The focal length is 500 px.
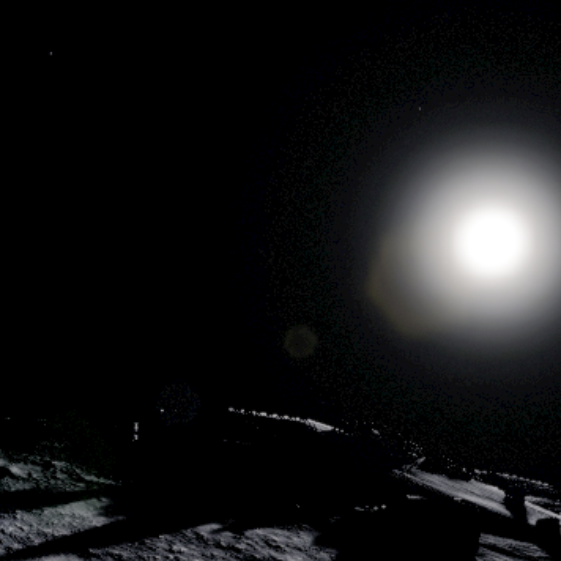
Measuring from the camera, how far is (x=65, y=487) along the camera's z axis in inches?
330

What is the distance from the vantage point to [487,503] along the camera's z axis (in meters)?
15.9

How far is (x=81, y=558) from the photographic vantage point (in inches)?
220

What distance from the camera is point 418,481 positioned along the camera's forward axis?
16.0m

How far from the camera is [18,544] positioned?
221 inches

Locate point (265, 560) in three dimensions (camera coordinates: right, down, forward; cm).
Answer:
(-22, 417, 677)

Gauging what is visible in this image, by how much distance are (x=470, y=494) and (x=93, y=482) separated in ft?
44.2

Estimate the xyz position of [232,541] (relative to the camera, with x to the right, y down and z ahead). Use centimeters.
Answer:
(-77, 419, 730)

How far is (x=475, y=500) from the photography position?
1568 cm

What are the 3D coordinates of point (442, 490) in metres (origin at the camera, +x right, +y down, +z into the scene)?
(5.12, 6.91, 15.47)

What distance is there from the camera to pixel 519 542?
1164 cm

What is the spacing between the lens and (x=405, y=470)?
1750 cm

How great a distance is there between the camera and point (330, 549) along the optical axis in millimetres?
8088
